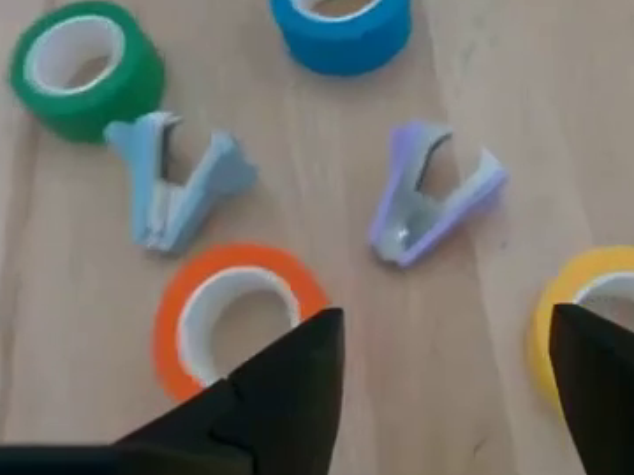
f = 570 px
**I want to know how far the spot at (615, 419) is from the camera. Use m.**
About 0.076 m.

**Depth of the spot at (20, 340) from the viewer? Use m.**
About 0.246 m.

**What's the depth of the spot at (397, 217) in this frame? Use m.**
About 0.217 m.

**How far from the spot at (615, 419) is the spot at (397, 217)? Use m.**
About 0.145 m.

